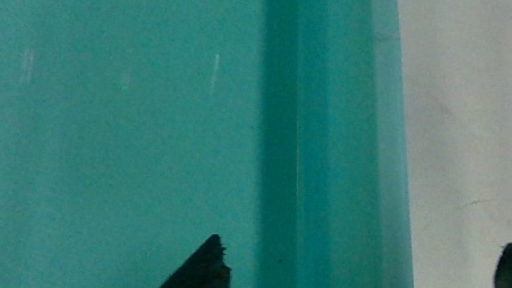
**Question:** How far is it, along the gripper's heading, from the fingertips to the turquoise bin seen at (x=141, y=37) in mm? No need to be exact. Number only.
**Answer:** 99

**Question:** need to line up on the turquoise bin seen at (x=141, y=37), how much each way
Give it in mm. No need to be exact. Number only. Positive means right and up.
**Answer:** -71, +8

